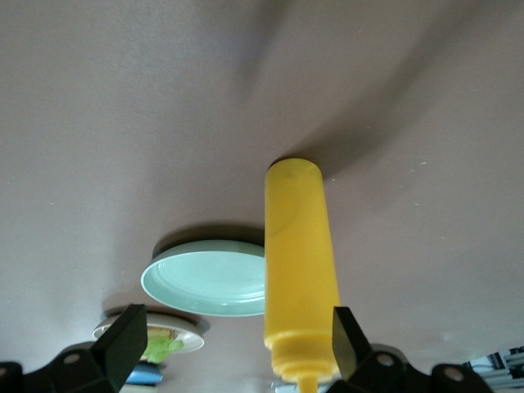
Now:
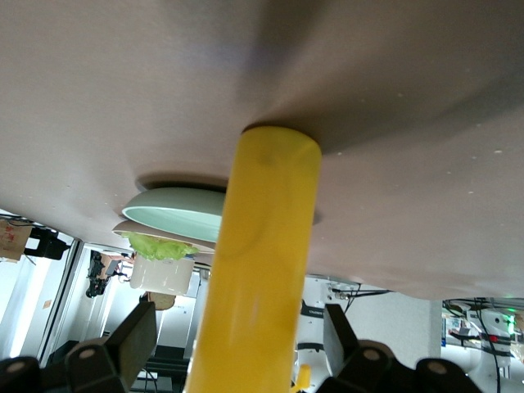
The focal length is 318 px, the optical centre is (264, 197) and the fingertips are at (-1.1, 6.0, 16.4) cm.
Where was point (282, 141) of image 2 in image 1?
[296, 164]
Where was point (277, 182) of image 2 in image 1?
[300, 185]
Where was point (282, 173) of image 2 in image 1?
[300, 181]
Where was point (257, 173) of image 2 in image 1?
[287, 182]
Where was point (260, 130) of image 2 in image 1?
[282, 161]
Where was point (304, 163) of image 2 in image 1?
[312, 174]
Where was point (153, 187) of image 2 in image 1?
[173, 246]
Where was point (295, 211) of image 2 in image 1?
[314, 202]
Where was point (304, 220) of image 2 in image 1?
[320, 209]
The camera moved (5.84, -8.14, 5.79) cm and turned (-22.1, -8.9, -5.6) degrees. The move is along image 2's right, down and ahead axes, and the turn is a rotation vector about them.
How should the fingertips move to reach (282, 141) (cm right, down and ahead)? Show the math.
In image 1: (296, 164)
Lens distortion: small
Corrected for the turn = (296, 164) rotated by (22.1, 8.9, 5.6) degrees = (365, 31)
Parallax in y = 31 - 141 = -110 px
Pixels from centre = 31 - 197 = -166 px
Depth = (focal length · move down - pixels from centre · move ahead) / parallax = (318 · (-8.14) - (-166) · 5.79) / (-110) = (-2588.52 - (-961.14)) / (-110) = -1627.38 / (-110) = 14.8 cm
Right of the camera = (x - centre x) · depth / focal length = (282 - 264) · 14.8 / 318 = 0.8 cm
Down from the camera = (y - centre y) · depth / focal length = (141 - 197) · 14.8 / 318 = -2.6 cm
From the fingertips = (right, down, depth) - fingertips = (0.8, -2.6, 14.8) - (-1.1, 6.0, 16.4) = (1.9, -8.6, -1.6) cm
Is that point where the fingertips would close? no
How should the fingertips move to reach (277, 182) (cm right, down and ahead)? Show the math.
In image 1: (300, 185)
Lens distortion: small
Corrected for the turn = (300, 185) rotated by (22.1, 8.9, 5.6) degrees = (366, 58)
Parallax in y = 58 - 182 = -124 px
Pixels from centre = 58 - 197 = -139 px
Depth = (focal length · move down - pixels from centre · move ahead) / parallax = (318 · (-8.14) - (-139) · 5.79) / (-124) = (-2588.52 - (-804.81)) / (-124) = -1783.71 / (-124) = 14.4 cm
Right of the camera = (x - centre x) · depth / focal length = (277 - 264) · 14.4 / 318 = 0.6 cm
Down from the camera = (y - centre y) · depth / focal length = (182 - 197) · 14.4 / 318 = -0.7 cm
From the fingertips = (right, down, depth) - fingertips = (0.6, -0.7, 14.4) - (-1.1, 6.0, 16.4) = (1.7, -6.7, -2.0) cm
Is that point where the fingertips would close? no
